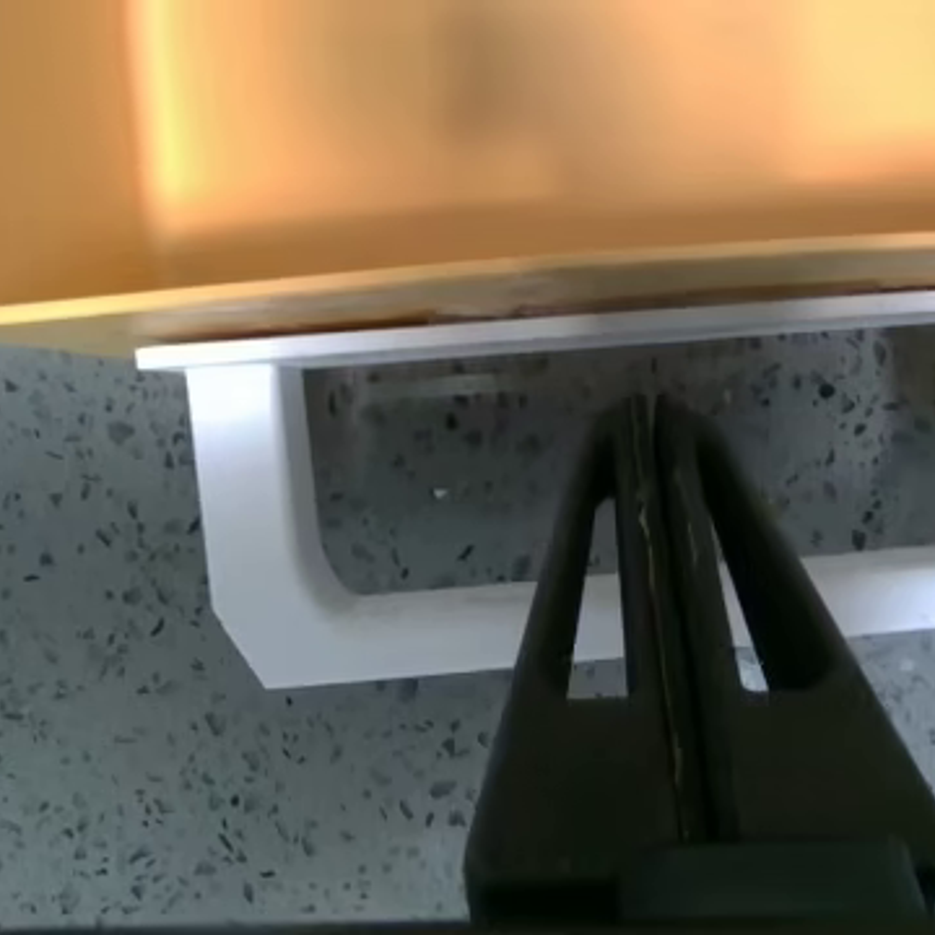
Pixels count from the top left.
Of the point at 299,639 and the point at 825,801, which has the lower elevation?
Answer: The point at 299,639.
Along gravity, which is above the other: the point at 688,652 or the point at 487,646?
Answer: The point at 688,652.
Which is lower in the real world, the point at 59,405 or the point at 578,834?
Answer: The point at 59,405.
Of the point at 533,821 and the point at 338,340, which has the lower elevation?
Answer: The point at 338,340.
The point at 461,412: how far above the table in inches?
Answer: 0.0 in.
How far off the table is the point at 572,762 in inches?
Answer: 3.7 in.
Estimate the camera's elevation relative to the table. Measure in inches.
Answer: 6.7 in.
